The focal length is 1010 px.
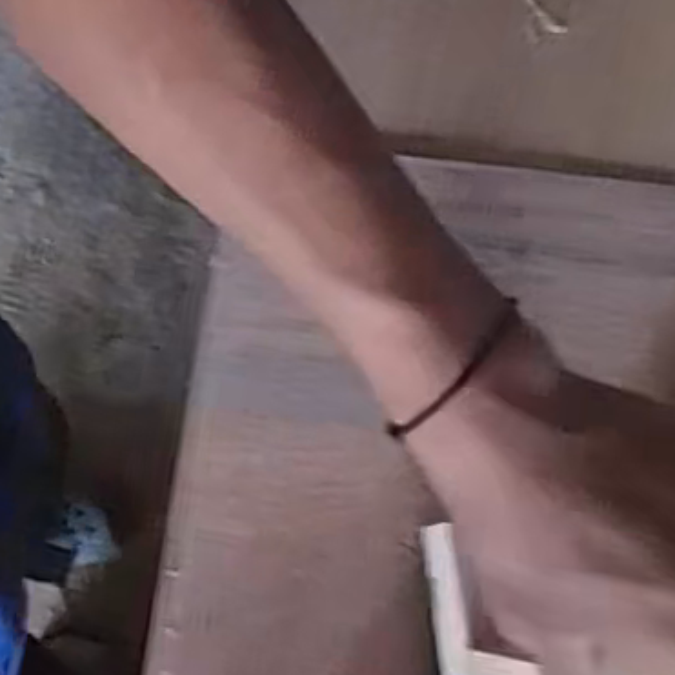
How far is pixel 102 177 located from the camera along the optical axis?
1.488m

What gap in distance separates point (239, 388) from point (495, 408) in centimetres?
33.3

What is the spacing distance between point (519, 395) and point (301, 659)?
0.355 m

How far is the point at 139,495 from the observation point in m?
1.395

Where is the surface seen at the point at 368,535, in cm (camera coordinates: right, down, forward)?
(1.6, 11.7, 63.3)

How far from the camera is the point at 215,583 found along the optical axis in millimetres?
623

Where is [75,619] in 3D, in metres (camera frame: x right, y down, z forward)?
(-0.348, 0.368, 1.352)

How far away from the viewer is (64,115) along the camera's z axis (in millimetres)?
1500

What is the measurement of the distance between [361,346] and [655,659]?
0.131 m

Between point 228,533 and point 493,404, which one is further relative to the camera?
point 228,533

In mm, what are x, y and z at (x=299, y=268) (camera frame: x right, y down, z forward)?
(-13, -22, 318)

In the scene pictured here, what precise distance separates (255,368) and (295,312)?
0.045m

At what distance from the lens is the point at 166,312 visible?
1.471 m

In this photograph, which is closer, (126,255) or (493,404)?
(493,404)

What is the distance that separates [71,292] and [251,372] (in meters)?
0.882

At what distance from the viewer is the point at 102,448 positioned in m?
1.394

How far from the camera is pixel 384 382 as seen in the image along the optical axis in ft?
1.064

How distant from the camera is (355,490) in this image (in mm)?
632

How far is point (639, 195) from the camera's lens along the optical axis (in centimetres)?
69.4

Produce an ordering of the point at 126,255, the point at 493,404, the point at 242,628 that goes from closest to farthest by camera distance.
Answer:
1. the point at 493,404
2. the point at 242,628
3. the point at 126,255

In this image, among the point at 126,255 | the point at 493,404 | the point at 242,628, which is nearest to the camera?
the point at 493,404
